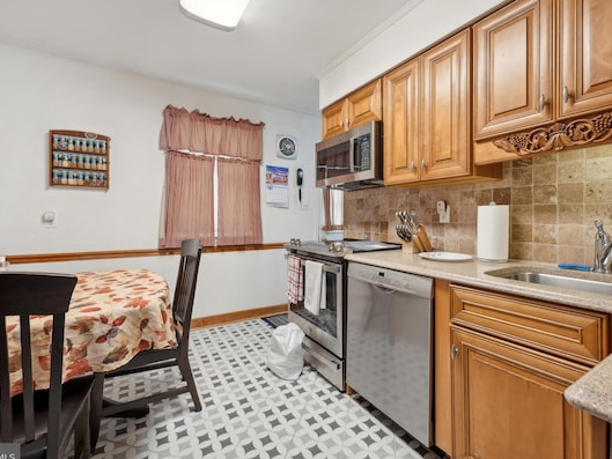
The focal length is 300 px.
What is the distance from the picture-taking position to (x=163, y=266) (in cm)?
289

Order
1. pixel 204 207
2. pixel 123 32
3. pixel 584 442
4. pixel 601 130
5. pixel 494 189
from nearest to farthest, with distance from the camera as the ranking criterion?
pixel 584 442, pixel 601 130, pixel 494 189, pixel 123 32, pixel 204 207

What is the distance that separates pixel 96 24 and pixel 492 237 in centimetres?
288

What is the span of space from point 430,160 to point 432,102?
34cm

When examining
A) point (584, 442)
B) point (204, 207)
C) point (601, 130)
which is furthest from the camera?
point (204, 207)

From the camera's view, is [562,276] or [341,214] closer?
[562,276]

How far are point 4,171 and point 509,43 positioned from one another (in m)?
3.42

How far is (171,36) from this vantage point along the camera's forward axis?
2.16m

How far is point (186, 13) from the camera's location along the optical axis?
1793mm

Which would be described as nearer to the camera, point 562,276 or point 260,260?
point 562,276

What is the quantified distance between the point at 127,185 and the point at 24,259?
0.93m

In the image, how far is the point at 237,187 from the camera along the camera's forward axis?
317cm

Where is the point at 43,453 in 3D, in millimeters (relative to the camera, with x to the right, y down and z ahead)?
(-786, 672, 918)

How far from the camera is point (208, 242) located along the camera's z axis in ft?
10.1

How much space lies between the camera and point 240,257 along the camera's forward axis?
3273 millimetres

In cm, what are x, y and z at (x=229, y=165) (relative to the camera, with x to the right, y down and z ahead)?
(-80, -67, 312)

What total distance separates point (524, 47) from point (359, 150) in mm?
1086

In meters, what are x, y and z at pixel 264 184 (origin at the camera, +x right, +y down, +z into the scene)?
(-0.47, -0.51, 3.36)

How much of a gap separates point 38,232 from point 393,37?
305 centimetres

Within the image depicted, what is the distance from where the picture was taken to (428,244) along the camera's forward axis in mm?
1999

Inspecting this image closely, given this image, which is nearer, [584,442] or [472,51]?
[584,442]

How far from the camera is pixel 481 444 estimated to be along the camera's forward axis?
122 cm

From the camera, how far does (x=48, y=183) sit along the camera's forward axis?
2424 millimetres
